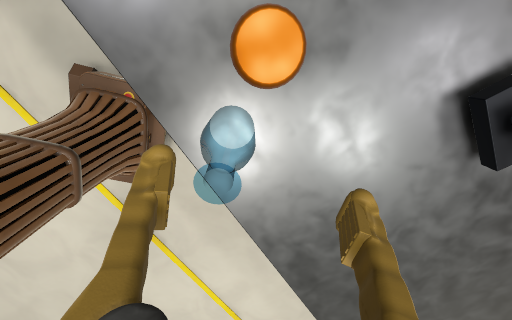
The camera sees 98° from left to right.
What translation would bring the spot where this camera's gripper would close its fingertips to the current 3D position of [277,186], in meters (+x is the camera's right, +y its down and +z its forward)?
(0.038, 0.035, 0.293)

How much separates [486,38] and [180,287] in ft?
7.100

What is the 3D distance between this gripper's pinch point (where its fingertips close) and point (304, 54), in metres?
0.253

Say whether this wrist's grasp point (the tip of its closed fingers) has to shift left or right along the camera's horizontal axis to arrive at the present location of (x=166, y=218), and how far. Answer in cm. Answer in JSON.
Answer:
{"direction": "left", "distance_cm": 4.3}

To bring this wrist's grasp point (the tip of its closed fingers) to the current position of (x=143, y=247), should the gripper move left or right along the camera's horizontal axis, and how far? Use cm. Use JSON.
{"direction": "left", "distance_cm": 3.8}

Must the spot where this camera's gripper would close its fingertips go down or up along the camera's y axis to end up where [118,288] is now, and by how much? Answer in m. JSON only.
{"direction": "down", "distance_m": 0.016}

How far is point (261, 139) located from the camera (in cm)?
38.8

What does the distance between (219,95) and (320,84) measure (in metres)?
0.162

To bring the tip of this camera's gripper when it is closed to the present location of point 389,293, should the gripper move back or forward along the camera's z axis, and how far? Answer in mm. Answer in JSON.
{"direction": "back", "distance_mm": 60}

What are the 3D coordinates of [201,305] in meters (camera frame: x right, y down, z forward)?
(-0.472, 1.261, 1.924)

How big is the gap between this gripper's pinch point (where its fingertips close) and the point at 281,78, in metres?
0.232

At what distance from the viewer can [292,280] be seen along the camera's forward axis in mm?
533

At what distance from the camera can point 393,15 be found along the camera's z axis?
31.9 cm

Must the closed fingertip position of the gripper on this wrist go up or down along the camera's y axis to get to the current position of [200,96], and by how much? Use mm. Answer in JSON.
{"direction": "up", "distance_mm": 118}

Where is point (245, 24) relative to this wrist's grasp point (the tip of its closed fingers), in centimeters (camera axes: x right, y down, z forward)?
(-1.7, -19.5, 15.8)

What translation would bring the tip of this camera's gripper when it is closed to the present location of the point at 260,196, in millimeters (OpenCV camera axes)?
(6, 55, 301)

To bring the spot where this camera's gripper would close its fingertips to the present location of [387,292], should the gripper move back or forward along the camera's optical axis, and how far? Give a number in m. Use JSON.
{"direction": "back", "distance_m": 0.059}

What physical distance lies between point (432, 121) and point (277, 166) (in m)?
0.278

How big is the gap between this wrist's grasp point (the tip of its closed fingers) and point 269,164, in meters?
0.274

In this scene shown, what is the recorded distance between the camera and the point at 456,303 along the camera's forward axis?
58.6 centimetres
